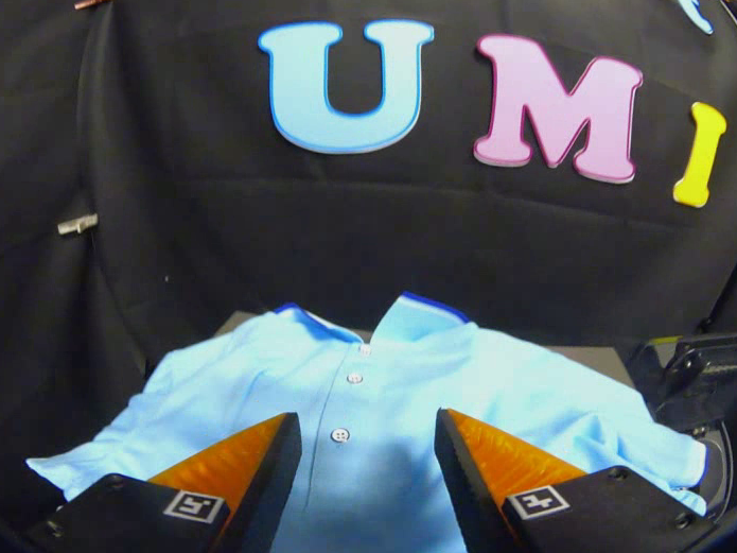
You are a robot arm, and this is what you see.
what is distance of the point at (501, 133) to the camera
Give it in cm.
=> Approx. 56.0 cm
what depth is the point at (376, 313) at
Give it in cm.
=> Approx. 80.2 cm
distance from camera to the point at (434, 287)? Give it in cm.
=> Approx. 74.6 cm
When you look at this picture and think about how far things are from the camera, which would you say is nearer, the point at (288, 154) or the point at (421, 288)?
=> The point at (288, 154)
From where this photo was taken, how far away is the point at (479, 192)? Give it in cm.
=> Approx. 62.8 cm
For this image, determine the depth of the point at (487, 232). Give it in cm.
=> Approx. 66.8 cm
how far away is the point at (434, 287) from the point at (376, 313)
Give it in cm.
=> Approx. 15.5 cm
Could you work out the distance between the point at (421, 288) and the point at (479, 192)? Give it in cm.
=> Approx. 27.0 cm
